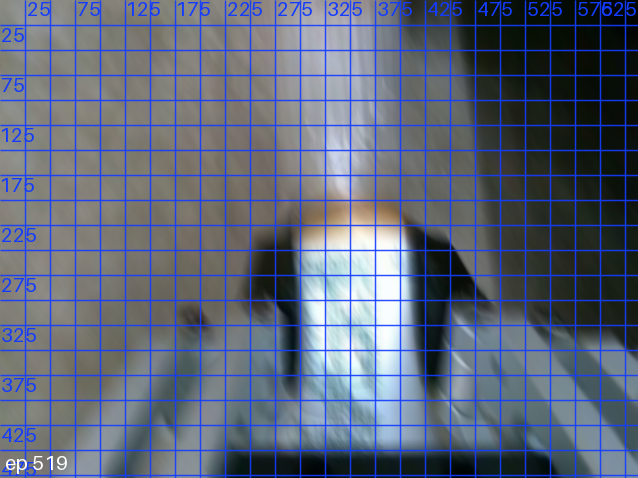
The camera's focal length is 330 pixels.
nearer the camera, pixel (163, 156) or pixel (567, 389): pixel (567, 389)
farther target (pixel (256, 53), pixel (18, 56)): pixel (256, 53)
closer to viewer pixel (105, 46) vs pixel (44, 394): pixel (44, 394)
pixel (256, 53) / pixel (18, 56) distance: 6 inches
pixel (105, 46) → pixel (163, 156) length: 3 inches
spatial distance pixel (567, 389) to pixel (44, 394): 9 inches
